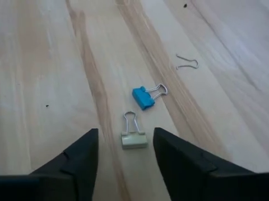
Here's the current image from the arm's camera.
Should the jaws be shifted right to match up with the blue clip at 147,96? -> Yes
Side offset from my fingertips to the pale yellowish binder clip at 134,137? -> Measured sideways from the fingers, the position of the pale yellowish binder clip at 134,137 is 0.5cm to the right.
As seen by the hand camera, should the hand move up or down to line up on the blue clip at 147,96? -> In the wrist camera frame, the gripper points at the blue clip at 147,96 by going up.
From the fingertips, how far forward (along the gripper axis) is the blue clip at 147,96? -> Looking down the gripper's axis, the fingertips are behind the blue clip at 147,96 by 2.8cm.
